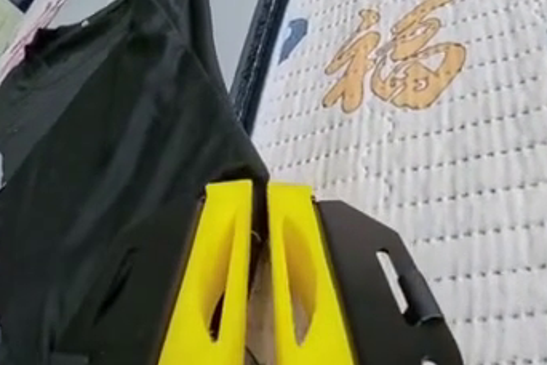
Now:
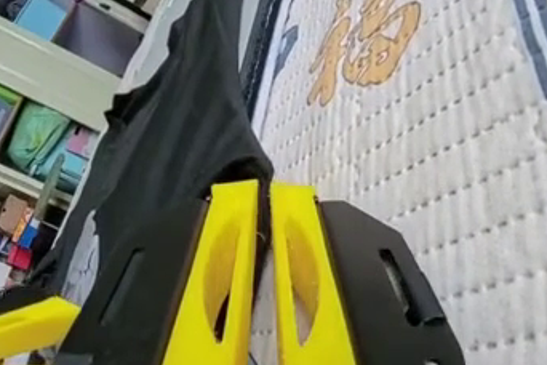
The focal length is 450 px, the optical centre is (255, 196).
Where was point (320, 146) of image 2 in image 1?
[341, 151]
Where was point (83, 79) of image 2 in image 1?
out of view
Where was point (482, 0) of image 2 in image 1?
[532, 69]
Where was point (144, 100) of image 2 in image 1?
[78, 42]
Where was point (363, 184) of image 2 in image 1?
[396, 201]
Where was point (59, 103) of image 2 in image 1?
out of view
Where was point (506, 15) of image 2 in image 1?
out of view
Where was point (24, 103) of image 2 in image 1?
out of view
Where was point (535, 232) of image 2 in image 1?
out of view
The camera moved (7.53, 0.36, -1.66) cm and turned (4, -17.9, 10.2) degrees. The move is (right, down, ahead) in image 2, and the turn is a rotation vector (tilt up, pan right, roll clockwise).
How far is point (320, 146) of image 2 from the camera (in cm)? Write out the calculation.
In image 1: (341, 151)
Lens distortion: small
Without the rotation = (341, 151) rotated by (-4, 17.9, -10.2) degrees = (492, 150)
Disparity in x = 492 − 320 = 172 px
Pixels from centre = 492 − 255 = 237 px
Depth = (focal length × move right − pixels from centre × move ahead) / disparity = (450 × 7.53 − 237 × (-1.66)) / 172 = (3388.5 − (-393.42)) / 172 = 3781.92 / 172 = 22.0 cm
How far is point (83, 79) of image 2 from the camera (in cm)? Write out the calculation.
In image 1: out of view, so can't triangulate
Estimated depth ≈ 327.9 cm
